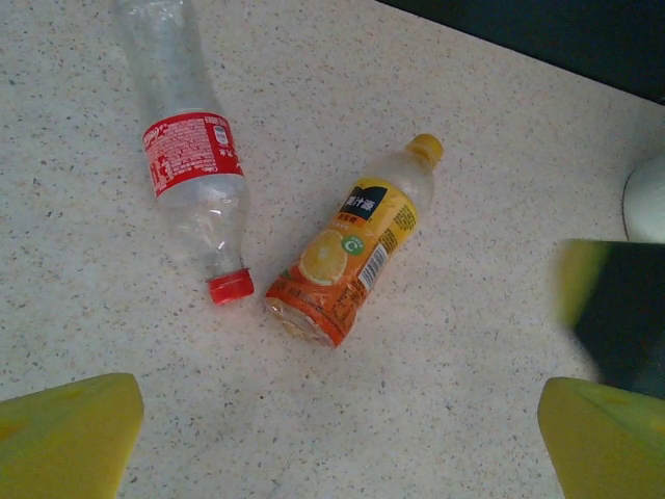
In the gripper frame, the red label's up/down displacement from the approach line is twelve millimetres up.
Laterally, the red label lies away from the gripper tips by one hundred millimetres left.
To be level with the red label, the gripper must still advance one hundred ninety-nine millimetres.
